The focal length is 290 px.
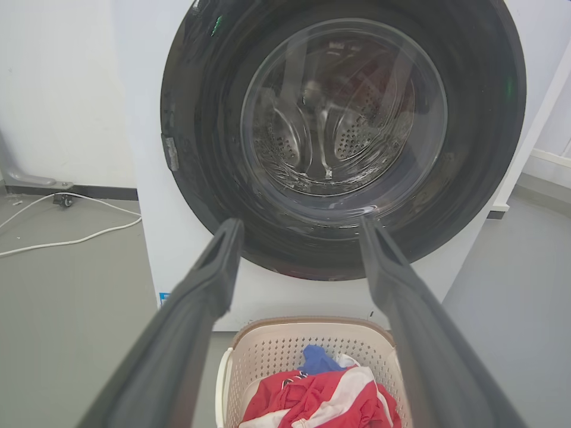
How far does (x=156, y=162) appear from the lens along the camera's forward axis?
1.431 ft

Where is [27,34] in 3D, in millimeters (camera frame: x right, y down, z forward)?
(-733, -511, 836)

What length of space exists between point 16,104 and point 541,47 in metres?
1.339

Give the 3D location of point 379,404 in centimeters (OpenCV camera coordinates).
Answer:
(14.5, 29.8, 44.4)

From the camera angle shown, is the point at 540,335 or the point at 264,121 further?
the point at 540,335

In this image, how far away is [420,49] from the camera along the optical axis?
35.0 centimetres

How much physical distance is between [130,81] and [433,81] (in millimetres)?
400

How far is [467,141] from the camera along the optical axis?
15.62 inches

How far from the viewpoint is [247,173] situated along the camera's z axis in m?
0.460

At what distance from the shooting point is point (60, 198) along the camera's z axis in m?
1.076

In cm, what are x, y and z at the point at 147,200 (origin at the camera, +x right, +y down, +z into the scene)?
(-21.4, -2.2, 47.2)

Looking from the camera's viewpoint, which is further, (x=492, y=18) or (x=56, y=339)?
(x=56, y=339)

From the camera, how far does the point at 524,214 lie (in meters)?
1.304

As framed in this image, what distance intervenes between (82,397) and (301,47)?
69.9 cm

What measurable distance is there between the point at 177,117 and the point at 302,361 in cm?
49.9

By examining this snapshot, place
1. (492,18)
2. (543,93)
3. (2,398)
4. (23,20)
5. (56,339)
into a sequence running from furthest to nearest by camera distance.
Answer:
(23,20)
(56,339)
(2,398)
(543,93)
(492,18)

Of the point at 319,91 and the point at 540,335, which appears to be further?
the point at 540,335

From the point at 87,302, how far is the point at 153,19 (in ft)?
2.200

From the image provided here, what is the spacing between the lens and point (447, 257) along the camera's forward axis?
55.8cm

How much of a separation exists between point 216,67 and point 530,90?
1.466 feet

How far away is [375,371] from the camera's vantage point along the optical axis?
1.756ft

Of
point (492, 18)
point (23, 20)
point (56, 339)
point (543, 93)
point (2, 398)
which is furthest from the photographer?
point (23, 20)

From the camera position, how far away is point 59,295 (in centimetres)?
75.3
